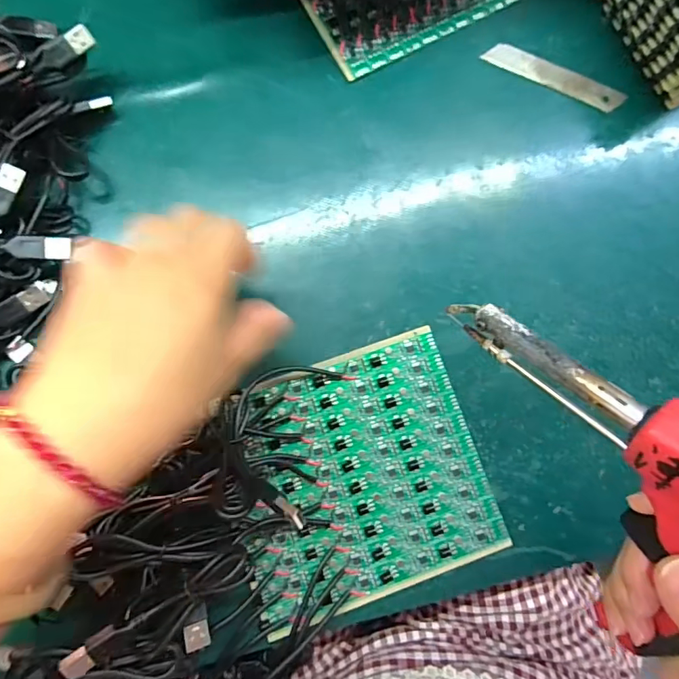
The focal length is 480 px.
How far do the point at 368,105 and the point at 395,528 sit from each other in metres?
0.28

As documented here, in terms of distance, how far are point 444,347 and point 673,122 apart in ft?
0.76

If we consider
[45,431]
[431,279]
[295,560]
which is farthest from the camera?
[431,279]

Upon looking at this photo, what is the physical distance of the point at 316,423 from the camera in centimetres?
29.7

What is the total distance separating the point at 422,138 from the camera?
1.067 feet

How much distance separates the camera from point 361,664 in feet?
1.17

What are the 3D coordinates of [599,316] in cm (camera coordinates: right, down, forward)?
(17.3, -1.6, 32.0)

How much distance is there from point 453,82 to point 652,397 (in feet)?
0.82

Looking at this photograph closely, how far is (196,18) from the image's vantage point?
12.84 inches

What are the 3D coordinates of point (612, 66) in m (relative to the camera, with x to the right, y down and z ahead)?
(0.193, -0.193, 0.340)

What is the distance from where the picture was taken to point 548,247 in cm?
31.4

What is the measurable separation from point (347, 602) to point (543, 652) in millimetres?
191

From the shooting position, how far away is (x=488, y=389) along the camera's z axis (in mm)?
307

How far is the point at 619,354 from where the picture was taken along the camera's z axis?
12.45 inches

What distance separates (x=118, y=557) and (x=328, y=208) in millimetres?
235

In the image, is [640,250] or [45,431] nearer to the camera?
[45,431]

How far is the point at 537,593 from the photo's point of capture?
0.36 metres

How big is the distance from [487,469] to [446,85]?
0.26 metres

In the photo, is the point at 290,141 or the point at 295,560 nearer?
the point at 295,560

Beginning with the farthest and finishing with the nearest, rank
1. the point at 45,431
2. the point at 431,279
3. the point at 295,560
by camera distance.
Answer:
the point at 431,279
the point at 295,560
the point at 45,431

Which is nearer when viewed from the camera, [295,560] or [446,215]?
[295,560]

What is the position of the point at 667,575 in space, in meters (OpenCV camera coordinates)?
(0.132, 0.095, 0.195)

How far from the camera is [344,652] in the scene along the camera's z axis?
379 mm
